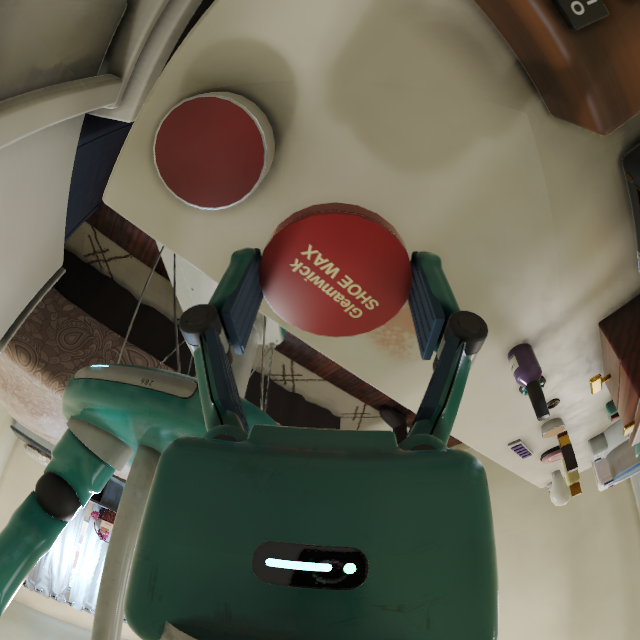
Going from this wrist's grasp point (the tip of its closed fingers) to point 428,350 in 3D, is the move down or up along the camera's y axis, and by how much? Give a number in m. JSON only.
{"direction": "down", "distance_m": 0.029}

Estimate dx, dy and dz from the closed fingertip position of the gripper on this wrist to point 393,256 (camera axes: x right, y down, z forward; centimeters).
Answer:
(2.4, -0.9, -1.2)

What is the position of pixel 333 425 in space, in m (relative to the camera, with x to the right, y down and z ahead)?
(0.083, 0.649, 1.805)

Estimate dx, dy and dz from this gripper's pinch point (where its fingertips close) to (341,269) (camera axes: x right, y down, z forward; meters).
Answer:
(0.002, -0.005, -0.006)

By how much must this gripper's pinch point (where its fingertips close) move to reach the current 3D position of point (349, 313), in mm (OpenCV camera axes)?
(7, 14, 11)

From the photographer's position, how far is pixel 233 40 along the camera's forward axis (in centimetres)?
10.3

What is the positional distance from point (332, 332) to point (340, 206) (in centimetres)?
6.6

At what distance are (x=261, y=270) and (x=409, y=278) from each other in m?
0.066

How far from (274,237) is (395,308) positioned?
0.065 m

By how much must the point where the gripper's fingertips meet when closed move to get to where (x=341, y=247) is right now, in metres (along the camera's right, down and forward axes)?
(0.002, -0.012, -0.013)

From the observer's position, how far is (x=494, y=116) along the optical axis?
11.9cm

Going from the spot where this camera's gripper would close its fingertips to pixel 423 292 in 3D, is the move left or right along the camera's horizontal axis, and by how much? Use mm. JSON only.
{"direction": "right", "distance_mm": 33}

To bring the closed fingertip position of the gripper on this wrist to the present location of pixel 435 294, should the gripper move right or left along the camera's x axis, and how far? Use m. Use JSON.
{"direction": "right", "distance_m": 0.036}

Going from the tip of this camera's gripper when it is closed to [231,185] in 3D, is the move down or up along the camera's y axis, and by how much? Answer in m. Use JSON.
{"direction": "up", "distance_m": 0.053}

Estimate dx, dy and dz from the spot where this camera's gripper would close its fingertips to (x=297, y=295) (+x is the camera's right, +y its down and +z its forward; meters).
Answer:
(-0.017, 0.006, 0.006)

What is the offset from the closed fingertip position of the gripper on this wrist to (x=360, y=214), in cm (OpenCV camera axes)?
(0.9, -2.4, -2.2)

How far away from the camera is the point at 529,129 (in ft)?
0.391

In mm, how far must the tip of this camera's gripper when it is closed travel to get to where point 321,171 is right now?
68

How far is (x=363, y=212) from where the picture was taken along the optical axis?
116 millimetres

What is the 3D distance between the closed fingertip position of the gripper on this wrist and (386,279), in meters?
0.023
